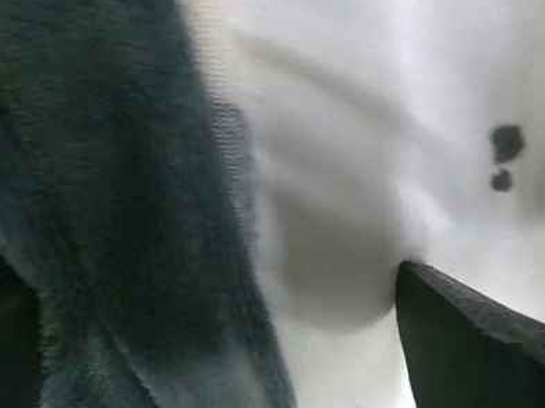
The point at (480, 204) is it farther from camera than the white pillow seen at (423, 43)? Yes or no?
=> yes
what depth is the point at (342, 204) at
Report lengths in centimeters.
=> Close to 13.5 cm.
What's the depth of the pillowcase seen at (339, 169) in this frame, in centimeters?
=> Estimated at 13.1 cm.
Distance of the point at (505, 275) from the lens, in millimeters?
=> Its depth is about 158 mm.
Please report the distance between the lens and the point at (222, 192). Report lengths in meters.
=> The depth is 0.119 m.
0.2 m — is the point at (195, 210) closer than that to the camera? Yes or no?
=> yes
